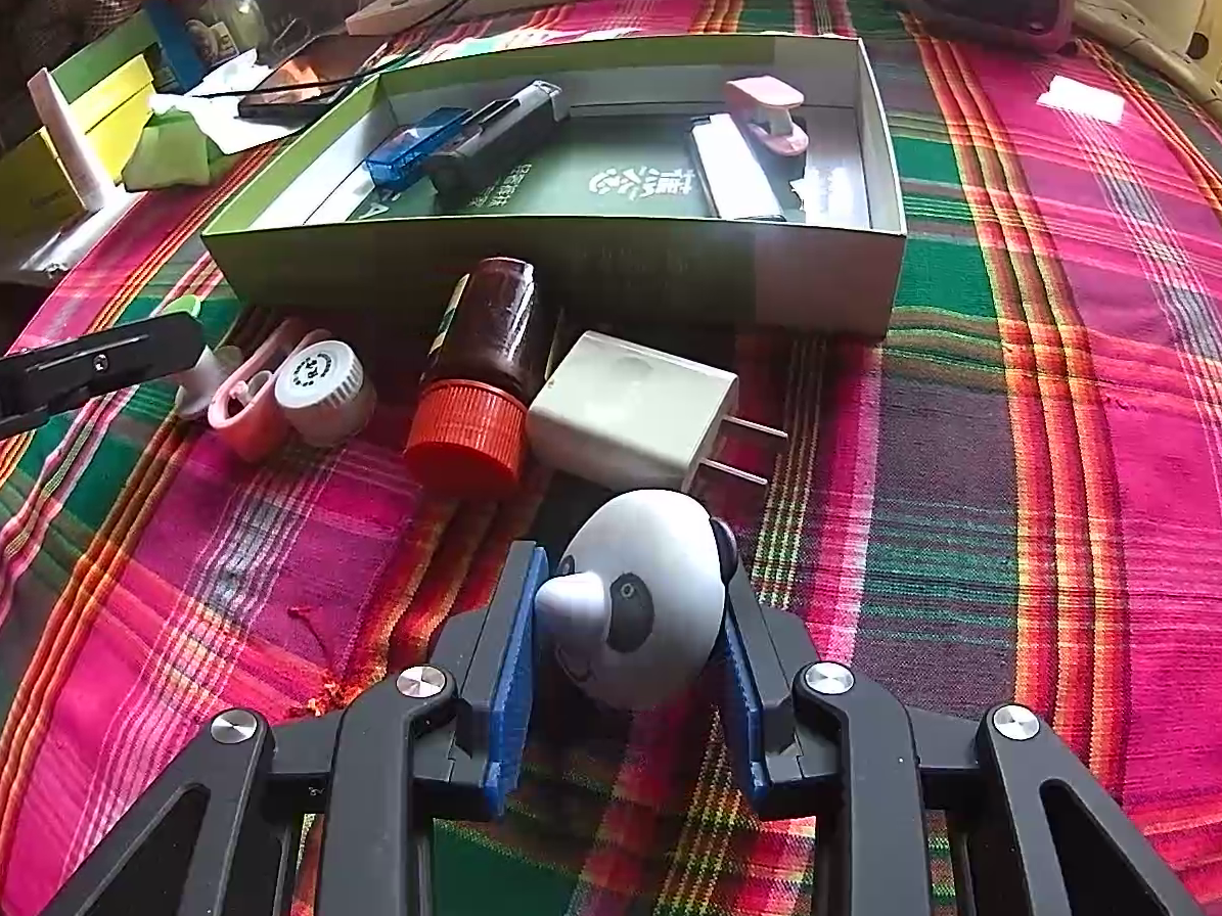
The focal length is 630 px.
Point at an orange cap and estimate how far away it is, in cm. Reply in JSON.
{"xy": [463, 448], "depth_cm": 13.2}
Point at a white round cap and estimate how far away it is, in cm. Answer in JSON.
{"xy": [326, 397], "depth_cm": 16.0}
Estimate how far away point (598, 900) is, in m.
0.09
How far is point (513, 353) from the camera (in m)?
0.15
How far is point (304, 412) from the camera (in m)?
0.16
